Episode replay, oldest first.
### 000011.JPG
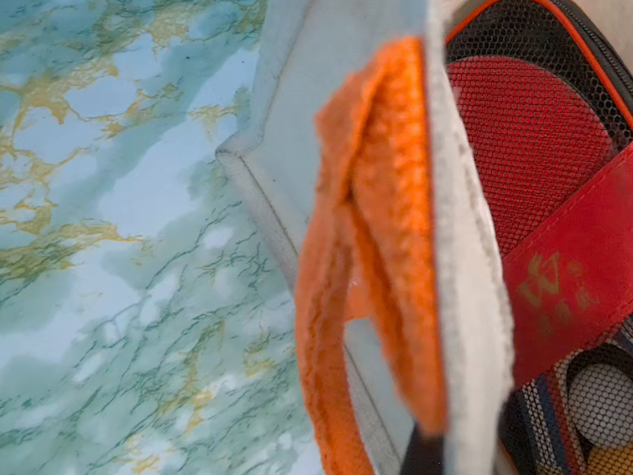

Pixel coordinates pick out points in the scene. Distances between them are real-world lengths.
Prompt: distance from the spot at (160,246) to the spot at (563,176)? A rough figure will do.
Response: 24 cm

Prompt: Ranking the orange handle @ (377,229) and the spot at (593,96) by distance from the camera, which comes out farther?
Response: the spot at (593,96)

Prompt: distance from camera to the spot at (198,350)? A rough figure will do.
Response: 31 cm

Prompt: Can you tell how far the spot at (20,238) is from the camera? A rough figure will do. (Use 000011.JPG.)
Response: 32 cm

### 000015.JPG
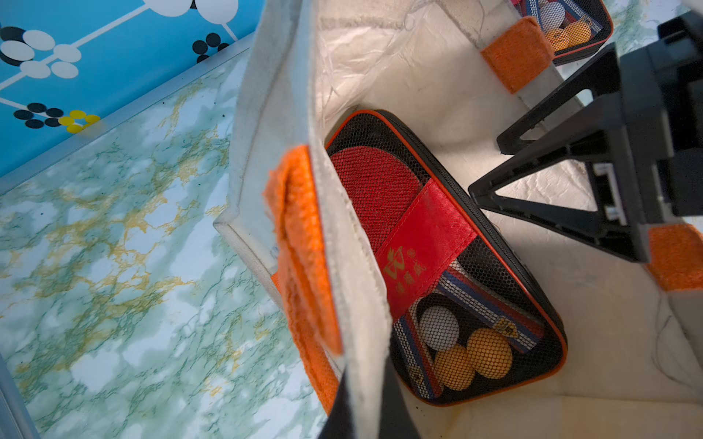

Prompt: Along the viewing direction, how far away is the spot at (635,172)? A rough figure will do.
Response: 9 cm

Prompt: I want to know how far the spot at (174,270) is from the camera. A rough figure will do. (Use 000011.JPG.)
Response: 31 cm

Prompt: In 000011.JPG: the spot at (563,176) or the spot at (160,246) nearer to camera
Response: the spot at (563,176)

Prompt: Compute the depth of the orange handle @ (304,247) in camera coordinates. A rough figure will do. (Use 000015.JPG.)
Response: 7 cm

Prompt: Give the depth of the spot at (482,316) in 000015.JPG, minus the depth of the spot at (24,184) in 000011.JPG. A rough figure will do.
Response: -9 cm

